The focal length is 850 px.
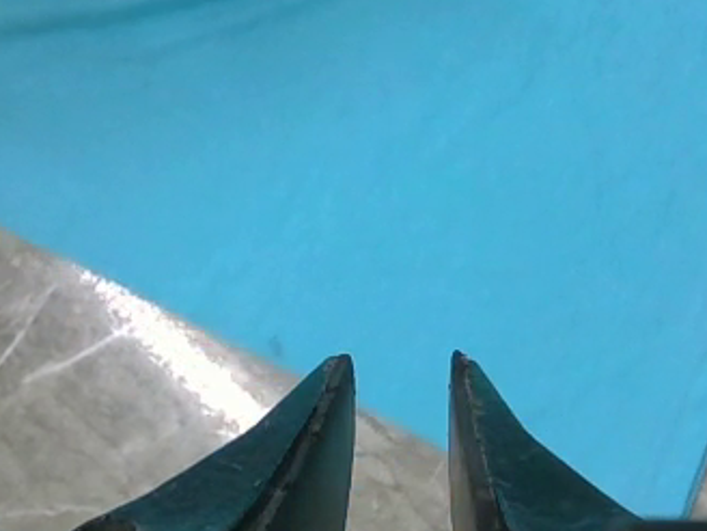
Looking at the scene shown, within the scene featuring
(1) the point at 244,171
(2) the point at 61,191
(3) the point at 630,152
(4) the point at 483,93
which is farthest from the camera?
(2) the point at 61,191

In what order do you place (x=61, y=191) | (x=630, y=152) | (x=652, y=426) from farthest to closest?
(x=61, y=191)
(x=630, y=152)
(x=652, y=426)

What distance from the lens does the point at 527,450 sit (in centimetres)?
10.0

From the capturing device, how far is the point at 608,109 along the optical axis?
35.1 cm

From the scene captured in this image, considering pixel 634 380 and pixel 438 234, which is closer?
pixel 634 380

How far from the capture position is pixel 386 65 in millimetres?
386

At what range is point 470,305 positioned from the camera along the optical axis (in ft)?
1.159

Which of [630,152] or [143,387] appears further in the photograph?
[143,387]

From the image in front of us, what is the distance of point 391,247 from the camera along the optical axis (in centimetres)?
36.9

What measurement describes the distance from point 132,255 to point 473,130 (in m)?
0.169

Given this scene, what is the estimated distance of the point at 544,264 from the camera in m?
0.347

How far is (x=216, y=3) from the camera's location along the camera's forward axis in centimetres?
42.0

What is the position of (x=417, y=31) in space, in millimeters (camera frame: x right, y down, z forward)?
(29, -106, 385)

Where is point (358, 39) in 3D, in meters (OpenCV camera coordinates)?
(0.003, -0.104, 0.393)

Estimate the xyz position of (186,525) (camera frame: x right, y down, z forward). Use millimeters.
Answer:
(-15, 24, 79)

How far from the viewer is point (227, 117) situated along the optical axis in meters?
0.406

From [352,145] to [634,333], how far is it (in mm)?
148

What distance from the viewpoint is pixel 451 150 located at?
36.9 centimetres

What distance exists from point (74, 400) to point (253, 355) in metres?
0.091

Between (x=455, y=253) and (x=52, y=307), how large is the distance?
19.6cm

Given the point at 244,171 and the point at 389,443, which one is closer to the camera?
the point at 389,443

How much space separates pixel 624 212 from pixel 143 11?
25.6cm
